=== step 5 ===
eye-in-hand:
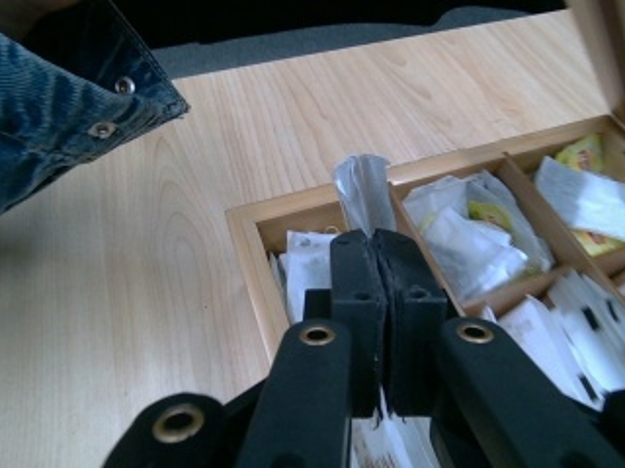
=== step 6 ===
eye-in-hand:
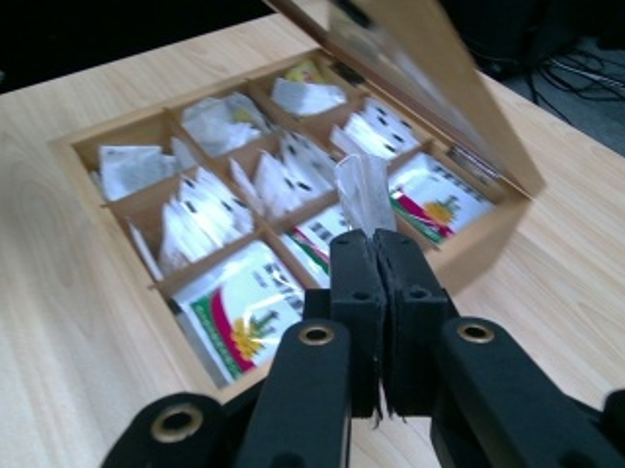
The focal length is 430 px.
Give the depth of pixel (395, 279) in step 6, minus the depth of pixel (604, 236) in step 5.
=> -4.6 inches
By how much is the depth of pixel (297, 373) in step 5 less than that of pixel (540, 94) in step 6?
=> 60.4 inches
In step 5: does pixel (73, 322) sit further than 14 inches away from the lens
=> No
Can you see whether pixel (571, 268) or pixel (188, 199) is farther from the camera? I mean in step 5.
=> Pixel (188, 199)
